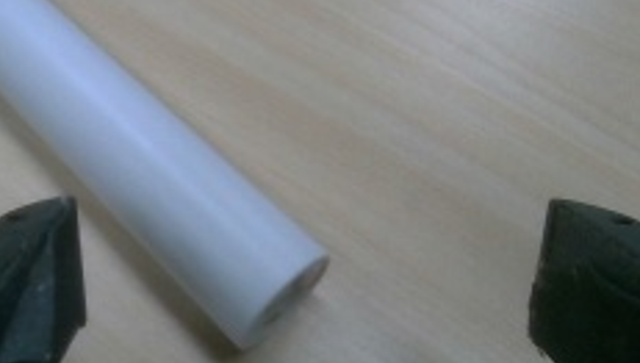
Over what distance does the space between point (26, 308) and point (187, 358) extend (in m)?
0.059

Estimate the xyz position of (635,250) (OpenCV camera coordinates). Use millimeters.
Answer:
(39, 9, 79)

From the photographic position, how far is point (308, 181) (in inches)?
5.99

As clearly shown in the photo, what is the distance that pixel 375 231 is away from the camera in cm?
14.8

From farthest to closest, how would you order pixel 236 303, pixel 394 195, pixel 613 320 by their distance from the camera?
pixel 394 195 → pixel 236 303 → pixel 613 320

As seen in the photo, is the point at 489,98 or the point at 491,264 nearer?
the point at 491,264

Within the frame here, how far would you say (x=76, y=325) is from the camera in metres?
0.089

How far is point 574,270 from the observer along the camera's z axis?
0.287 ft

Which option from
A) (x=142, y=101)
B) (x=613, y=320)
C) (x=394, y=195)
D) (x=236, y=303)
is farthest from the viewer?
(x=394, y=195)

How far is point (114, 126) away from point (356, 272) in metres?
0.064

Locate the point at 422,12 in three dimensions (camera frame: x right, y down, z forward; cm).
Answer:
(3.0, -5.1, 18.7)

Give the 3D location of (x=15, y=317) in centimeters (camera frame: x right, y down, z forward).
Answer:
(-3.6, 1.6, 6.8)

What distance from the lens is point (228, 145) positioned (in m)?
0.154

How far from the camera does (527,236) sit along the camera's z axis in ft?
0.501

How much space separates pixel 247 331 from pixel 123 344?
0.032 m

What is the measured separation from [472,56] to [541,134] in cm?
3.0

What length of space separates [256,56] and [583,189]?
9.3cm

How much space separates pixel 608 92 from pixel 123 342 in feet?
0.483

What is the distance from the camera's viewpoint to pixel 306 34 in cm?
17.7

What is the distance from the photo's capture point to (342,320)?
13.5 centimetres

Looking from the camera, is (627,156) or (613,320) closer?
(613,320)

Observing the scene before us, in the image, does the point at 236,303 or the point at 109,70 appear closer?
the point at 236,303

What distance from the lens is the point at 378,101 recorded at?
168 millimetres
